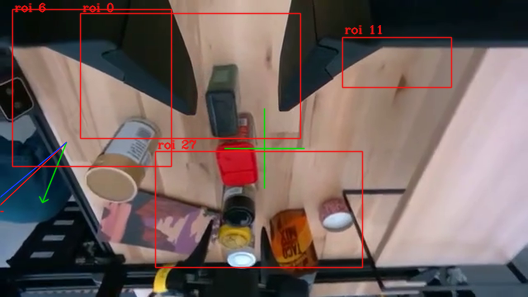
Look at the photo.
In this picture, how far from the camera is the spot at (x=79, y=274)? 57.5 cm
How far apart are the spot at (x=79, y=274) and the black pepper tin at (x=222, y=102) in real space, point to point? 56.2 cm
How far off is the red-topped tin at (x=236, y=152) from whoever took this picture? 32.3 cm
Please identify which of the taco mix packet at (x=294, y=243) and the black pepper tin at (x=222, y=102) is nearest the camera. the black pepper tin
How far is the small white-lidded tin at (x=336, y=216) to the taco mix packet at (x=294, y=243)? 8.7 cm
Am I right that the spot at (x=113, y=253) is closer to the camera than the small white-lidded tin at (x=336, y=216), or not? no
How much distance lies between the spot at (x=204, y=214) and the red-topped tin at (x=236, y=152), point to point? 22.6 cm
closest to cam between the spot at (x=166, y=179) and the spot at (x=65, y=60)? the spot at (x=65, y=60)
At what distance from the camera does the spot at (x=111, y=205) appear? 47.1 cm
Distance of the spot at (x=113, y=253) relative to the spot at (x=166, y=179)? 26.4 cm
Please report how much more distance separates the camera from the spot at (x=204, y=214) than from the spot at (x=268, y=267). 15.4 cm
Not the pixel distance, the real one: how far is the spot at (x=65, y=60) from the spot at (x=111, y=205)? 25.6 cm
